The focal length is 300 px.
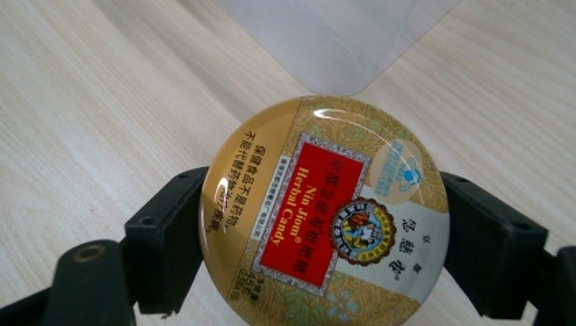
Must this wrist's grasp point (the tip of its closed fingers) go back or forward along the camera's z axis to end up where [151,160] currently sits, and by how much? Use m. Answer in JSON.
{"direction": "forward", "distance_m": 0.061}

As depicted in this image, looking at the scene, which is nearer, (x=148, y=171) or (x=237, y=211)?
(x=237, y=211)

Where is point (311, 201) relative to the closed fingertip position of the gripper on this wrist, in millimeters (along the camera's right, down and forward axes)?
(-3, 3, -41)

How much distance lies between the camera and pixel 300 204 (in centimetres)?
7.1

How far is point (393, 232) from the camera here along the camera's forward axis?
7.0 centimetres

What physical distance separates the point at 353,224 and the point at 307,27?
166 millimetres

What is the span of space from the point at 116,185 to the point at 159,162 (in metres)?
0.027

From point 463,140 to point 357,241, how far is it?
0.492 feet

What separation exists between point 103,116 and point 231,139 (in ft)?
0.479

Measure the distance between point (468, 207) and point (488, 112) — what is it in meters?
0.151

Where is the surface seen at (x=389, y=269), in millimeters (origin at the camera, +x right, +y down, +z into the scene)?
(24, 25, 69)

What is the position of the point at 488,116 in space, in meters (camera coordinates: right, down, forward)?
(0.129, -0.030, 0.188)

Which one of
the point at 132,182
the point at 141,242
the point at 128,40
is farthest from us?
the point at 128,40

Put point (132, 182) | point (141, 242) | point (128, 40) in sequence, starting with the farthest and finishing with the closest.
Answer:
point (128, 40) → point (132, 182) → point (141, 242)

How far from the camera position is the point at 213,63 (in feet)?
0.624

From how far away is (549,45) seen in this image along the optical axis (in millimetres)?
202

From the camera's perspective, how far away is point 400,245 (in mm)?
70

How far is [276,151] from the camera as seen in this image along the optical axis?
7.3 cm

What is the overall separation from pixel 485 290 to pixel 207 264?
6.4 cm

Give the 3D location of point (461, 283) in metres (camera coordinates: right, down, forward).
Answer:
(0.044, 0.031, 0.075)

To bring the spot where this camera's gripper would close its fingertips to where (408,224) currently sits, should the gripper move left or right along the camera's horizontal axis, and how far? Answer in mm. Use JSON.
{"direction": "right", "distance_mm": 20}

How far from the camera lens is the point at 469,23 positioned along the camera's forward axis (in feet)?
0.672

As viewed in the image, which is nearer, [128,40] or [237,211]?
[237,211]

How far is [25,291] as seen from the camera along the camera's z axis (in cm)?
15.5

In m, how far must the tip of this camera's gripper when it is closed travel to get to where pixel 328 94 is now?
0.092

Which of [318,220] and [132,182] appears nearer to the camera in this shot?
[318,220]

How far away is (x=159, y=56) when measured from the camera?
7.50 inches
